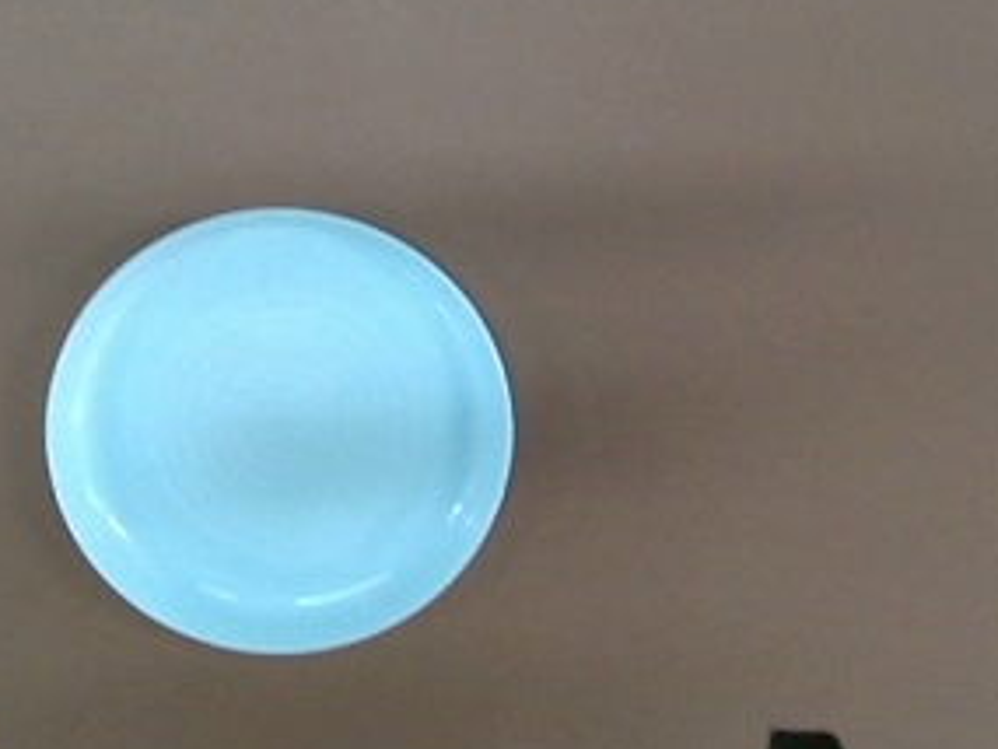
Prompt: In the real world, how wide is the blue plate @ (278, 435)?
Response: 18.5 cm.

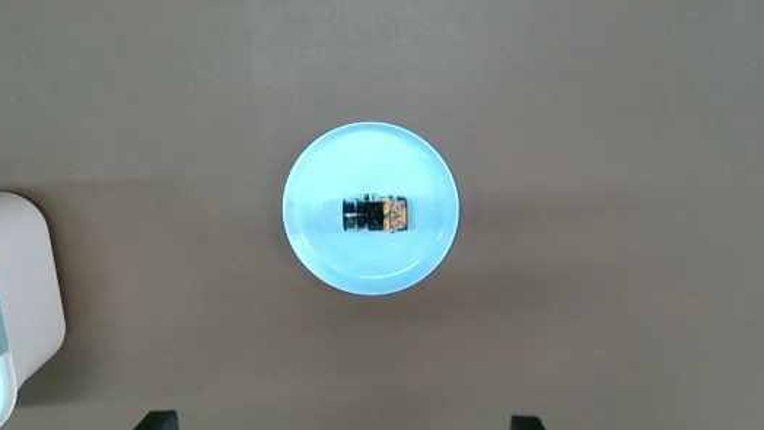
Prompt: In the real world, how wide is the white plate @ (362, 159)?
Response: 18.4 cm.

